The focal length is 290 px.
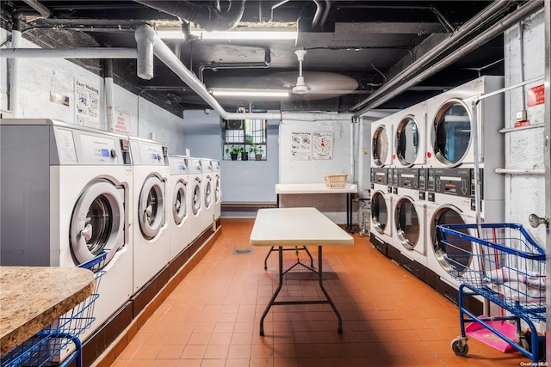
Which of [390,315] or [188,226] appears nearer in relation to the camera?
[390,315]

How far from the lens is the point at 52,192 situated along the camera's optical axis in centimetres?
154

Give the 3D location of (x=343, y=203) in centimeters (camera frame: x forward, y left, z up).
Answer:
(624, -150, -43)

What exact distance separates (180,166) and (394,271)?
3.07 m

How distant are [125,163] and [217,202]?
11.8ft

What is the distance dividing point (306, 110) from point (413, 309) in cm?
452

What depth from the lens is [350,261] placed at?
13.4 feet

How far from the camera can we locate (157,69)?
15.8ft

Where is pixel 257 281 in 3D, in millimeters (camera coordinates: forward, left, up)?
(3369, 209, -1160)

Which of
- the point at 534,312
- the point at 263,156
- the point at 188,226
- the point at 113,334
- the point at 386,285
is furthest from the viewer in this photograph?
the point at 263,156

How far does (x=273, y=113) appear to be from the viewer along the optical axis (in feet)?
20.5

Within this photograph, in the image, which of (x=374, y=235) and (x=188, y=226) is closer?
(x=188, y=226)

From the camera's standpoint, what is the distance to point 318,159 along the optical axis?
249 inches

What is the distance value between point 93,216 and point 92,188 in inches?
14.6

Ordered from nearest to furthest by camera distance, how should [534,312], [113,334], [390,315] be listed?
[534,312] < [113,334] < [390,315]

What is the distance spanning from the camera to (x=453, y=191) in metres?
2.68

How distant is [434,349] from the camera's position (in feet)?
6.82

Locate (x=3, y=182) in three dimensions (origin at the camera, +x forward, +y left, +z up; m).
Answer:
(1.59, 1.52, 0.00)

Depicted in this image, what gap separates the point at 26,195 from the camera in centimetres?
156

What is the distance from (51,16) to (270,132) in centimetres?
511

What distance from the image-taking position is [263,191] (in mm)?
7512

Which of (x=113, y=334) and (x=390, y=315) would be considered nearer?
(x=113, y=334)

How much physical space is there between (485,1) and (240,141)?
18.9ft
